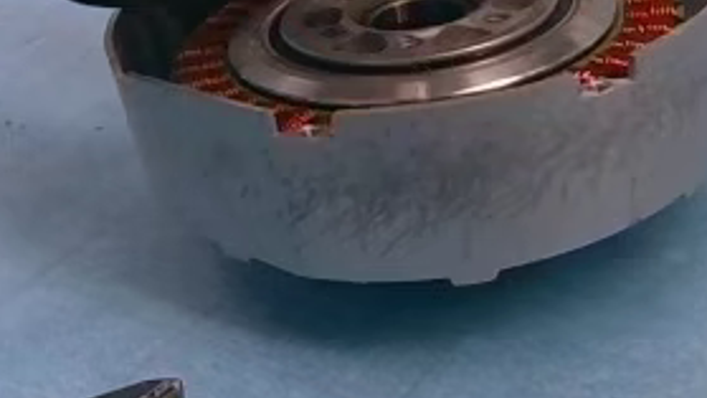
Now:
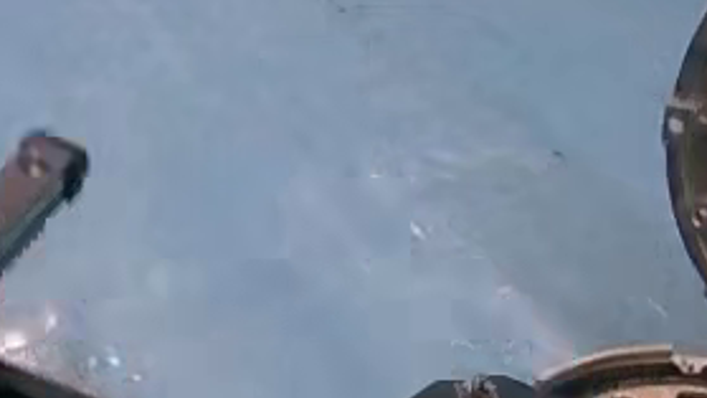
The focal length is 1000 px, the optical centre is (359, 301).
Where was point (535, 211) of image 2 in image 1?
out of view
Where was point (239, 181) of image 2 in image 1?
out of view
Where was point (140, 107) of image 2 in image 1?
out of view
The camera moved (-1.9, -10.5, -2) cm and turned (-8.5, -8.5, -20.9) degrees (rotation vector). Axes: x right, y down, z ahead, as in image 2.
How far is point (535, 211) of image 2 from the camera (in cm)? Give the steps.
In image 1: out of view, so can't triangulate
Depth: about 27.3 cm
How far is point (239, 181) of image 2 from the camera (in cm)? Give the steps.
In image 1: out of view, so can't triangulate
Depth: about 27.8 cm
